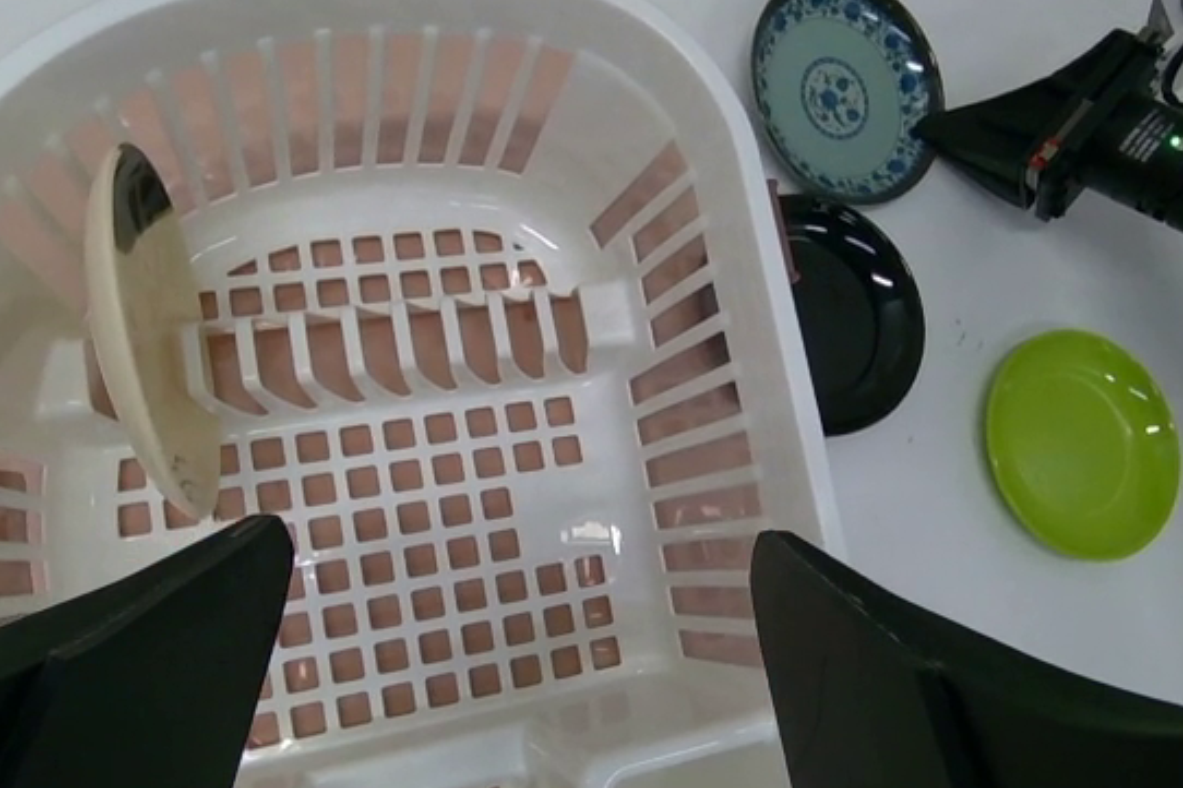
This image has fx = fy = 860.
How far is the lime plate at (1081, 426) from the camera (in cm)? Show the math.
Real size ~ 15.0 cm
Edges: (1082, 332), (1082, 557)
Size in the image = 557 - 332 = 225 px
Depth = focal length * real size / size in the image = 860 * 15.0 / 225 = 57.3 cm
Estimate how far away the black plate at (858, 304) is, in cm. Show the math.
Real size ~ 13.6 cm
Edges: (834, 203), (883, 415)
Size in the image = sqrt((883 - 834)**2 + (415 - 203)**2) = 218 px
Depth = focal length * real size / size in the image = 860 * 13.6 / 218 = 53.7 cm
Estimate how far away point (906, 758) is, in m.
0.08
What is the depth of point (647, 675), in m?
0.45
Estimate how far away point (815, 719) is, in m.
0.11
